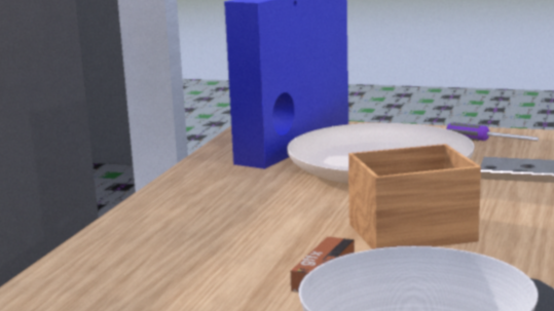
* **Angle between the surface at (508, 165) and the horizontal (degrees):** 0
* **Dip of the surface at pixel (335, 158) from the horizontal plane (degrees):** 0
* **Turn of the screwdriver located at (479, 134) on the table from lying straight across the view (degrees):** 32
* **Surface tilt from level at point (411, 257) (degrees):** 76
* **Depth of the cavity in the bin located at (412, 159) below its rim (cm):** 7
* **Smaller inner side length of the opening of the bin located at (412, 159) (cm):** 8
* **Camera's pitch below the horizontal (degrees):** 16
